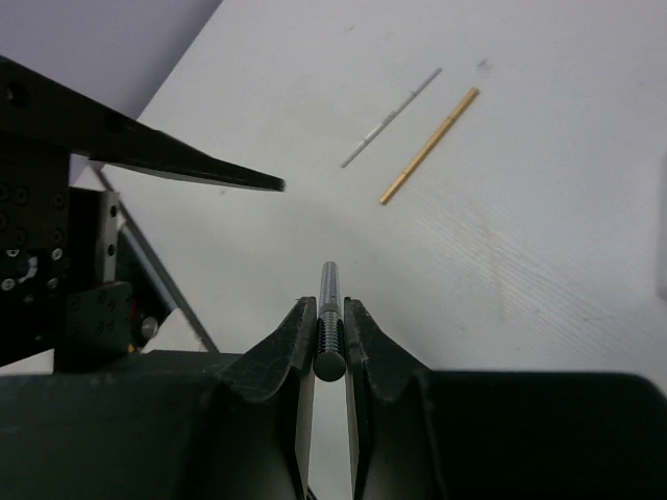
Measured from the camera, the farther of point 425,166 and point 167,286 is point 167,286.
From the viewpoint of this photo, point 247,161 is 21.6 in away.
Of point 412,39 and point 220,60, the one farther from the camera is point 220,60.
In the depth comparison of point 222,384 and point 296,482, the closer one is point 222,384.
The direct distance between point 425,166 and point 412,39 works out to 6.5 in.
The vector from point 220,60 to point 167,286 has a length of 14.0 in.
